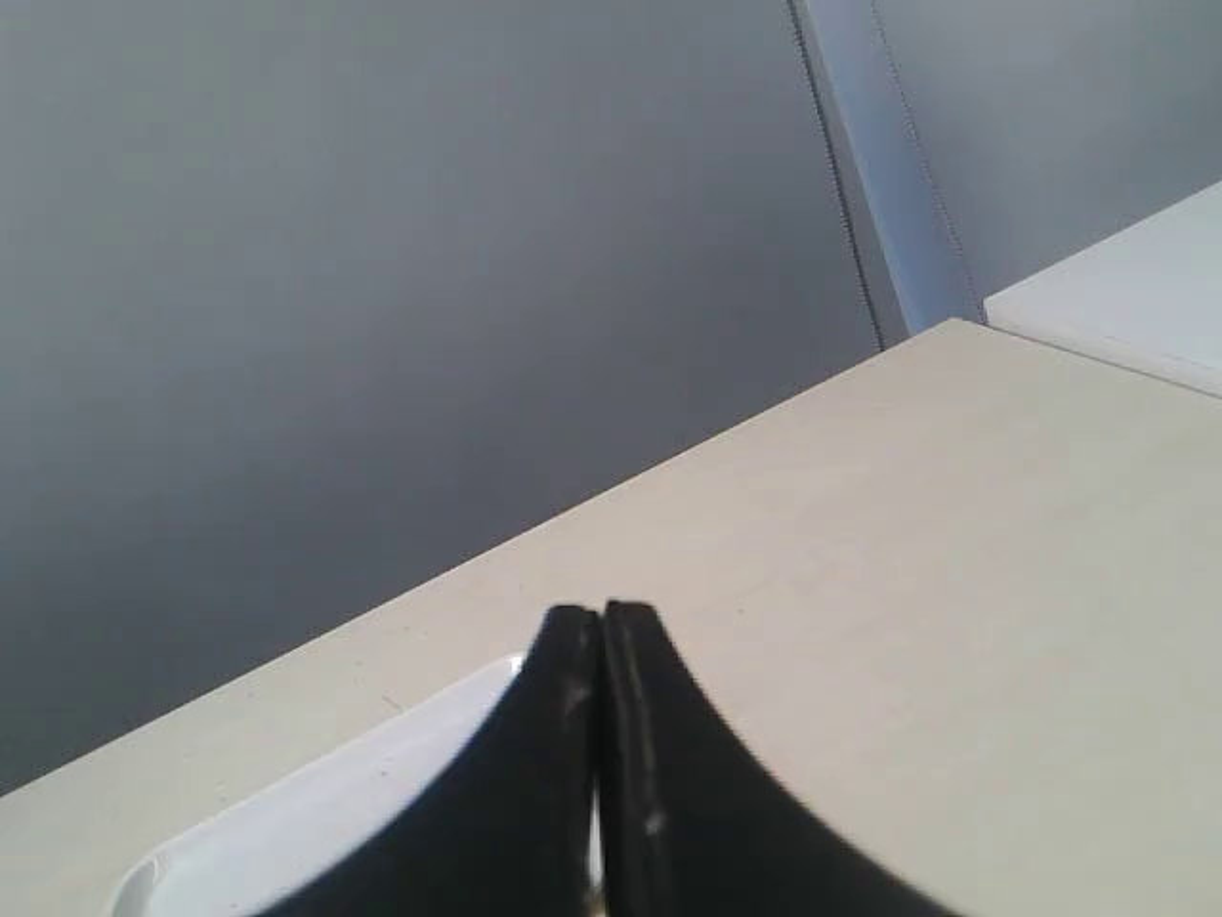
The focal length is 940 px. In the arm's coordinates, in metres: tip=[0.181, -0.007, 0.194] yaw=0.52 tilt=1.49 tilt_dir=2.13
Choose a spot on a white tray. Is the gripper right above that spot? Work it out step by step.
White tray: pixel (327, 812)
Going straight down, the gripper lands: below the picture
Offset right in the picture ≈ -0.267 m
Offset up in the picture ≈ 0.270 m
Picture right, in the arm's axes = (cos(yaw), sin(yaw)) = (cos(0.52), sin(0.52)) = (0.868, 0.497)
Picture up, in the arm's axes = (-sin(yaw), cos(yaw)) = (-0.497, 0.868)
Move = offset right × picture right + offset up × picture up = -0.267 × (0.868, 0.497) + 0.270 × (-0.497, 0.868) = (-0.366, 0.102) m
Goal = tip + move = (0.181, -0.007) + (-0.366, 0.102) = (-0.185, 0.095) m
Distance to move = √((-0.366)² + 0.102²) = 0.380 m
Lined up (within 0.02 m)? 0.380 ≥ 0.02, so no
